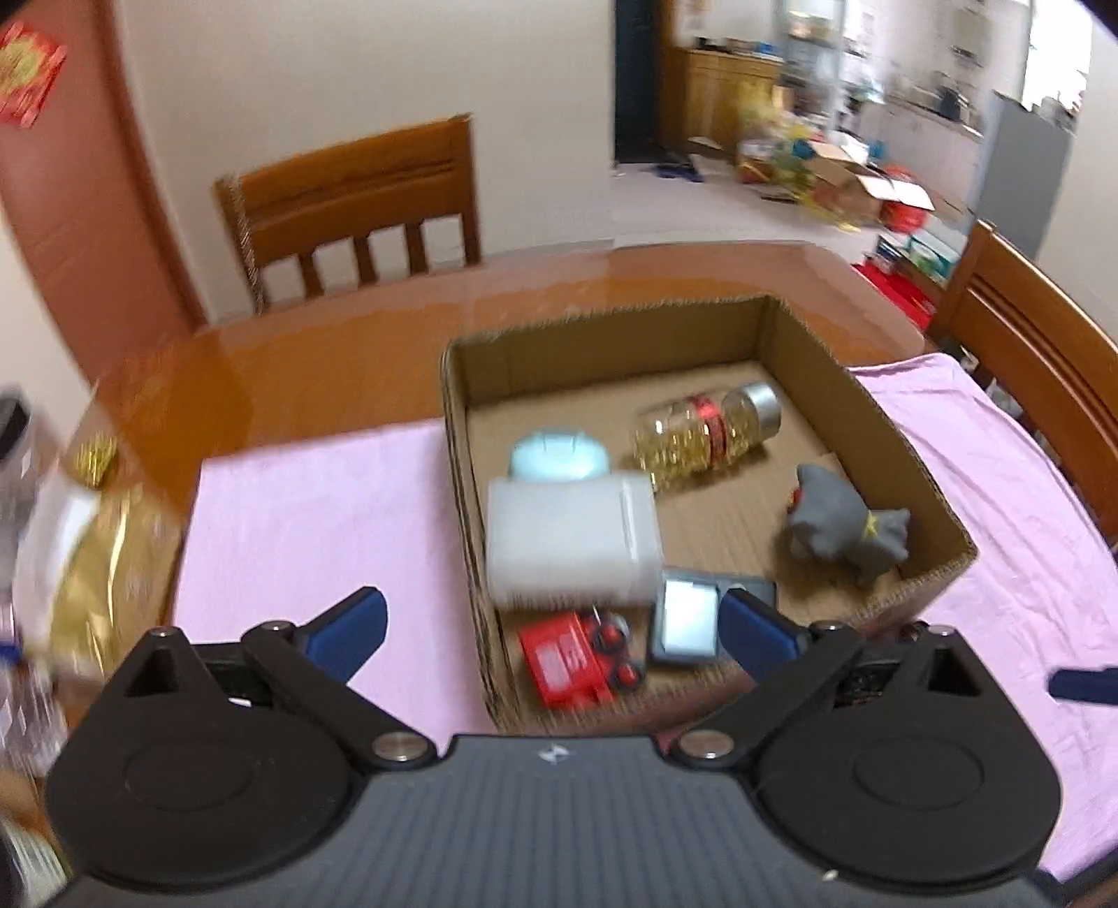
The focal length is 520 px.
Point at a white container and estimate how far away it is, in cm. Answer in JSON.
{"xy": [560, 543], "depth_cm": 24.2}
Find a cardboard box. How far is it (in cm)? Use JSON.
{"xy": [584, 373], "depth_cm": 37.5}
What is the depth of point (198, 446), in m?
0.376
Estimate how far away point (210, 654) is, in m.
0.083
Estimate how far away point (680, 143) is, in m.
3.136
